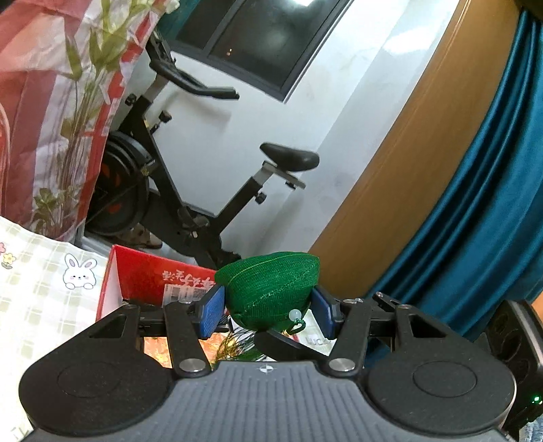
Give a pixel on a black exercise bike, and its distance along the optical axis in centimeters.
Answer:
[163,176], 99.4 centimeters

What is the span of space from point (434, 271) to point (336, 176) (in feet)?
1.784

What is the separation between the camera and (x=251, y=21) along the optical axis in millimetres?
1042

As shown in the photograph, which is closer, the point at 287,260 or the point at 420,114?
the point at 287,260

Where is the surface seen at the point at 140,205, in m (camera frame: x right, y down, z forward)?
(-0.568, -0.109, 1.028)

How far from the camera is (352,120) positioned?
1.063 metres

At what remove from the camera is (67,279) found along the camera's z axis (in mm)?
358

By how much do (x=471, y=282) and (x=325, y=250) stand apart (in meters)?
0.509

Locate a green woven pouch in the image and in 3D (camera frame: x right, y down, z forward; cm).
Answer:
(272, 282), at (0.2, 2.8, 13.4)

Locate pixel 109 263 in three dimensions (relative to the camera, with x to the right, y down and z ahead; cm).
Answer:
(-22.6, 4.8, 30.8)

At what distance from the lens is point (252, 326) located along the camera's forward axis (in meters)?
0.136

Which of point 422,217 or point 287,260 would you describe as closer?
point 287,260

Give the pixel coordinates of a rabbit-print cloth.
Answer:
(41, 289)

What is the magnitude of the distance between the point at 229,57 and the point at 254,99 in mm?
310

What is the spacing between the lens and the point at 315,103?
3.864 ft

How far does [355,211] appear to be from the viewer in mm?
779

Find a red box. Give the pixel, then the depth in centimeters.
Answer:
(149, 279), 39.1 centimeters

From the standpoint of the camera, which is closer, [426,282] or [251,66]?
[426,282]

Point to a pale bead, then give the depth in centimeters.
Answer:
(295, 313), 13.7 centimeters

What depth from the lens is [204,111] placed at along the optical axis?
1136 millimetres

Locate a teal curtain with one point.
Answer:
[492, 204]

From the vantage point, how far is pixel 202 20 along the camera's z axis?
101.0cm

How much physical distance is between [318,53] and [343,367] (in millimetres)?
1389
